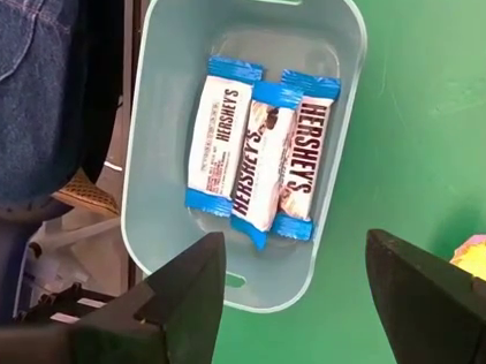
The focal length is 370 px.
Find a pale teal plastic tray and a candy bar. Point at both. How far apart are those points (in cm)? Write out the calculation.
Pale teal plastic tray: pixel (294, 31), depth ≈ 20.8 cm
Candy bar: pixel (234, 74), depth ≈ 21.9 cm
Offset in the image plane ≈ 4.0 cm
Depth offset = 21.9 − 20.8 = 1.1 cm
Distance = √(offset in the image plane² + depth offset²) = √(4.0² + 1.1²) = 4.1 cm
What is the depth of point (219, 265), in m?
0.092
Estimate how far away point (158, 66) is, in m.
0.189
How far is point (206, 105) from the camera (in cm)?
22.5
